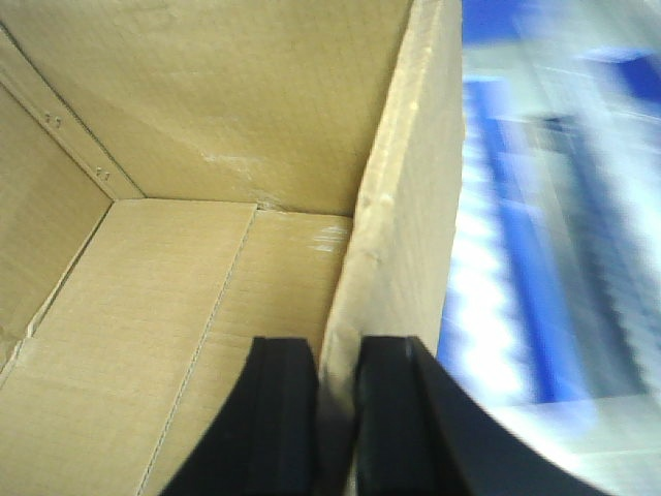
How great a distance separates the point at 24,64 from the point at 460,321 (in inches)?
12.77

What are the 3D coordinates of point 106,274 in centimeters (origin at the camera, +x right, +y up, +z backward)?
(-16.9, -3.3, -38.9)

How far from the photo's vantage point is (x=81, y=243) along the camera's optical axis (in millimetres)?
412

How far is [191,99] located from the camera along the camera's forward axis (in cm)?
31.1

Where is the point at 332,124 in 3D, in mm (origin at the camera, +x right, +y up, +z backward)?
(1, 62, -296)

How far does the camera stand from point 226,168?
36.1cm

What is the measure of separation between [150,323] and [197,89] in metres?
0.160

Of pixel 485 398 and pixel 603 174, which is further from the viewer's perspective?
pixel 603 174

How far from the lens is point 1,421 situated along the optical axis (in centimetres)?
32.9

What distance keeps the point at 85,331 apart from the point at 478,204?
304 millimetres

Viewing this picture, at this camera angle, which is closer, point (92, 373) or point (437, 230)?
point (437, 230)

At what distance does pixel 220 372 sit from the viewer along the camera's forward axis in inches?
12.36

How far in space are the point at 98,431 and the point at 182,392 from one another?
54 millimetres

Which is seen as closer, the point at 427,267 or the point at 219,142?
the point at 427,267

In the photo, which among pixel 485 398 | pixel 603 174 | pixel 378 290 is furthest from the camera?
pixel 603 174

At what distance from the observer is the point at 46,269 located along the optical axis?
1.264ft

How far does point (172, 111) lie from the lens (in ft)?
1.069

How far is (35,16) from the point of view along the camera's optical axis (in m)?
0.291

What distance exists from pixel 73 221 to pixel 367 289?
35.8cm

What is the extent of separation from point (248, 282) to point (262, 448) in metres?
0.278

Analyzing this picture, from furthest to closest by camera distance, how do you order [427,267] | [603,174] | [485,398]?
[603,174] > [485,398] > [427,267]

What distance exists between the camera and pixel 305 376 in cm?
9.4

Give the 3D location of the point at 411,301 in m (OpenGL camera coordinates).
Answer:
(0.028, -0.024, -0.176)
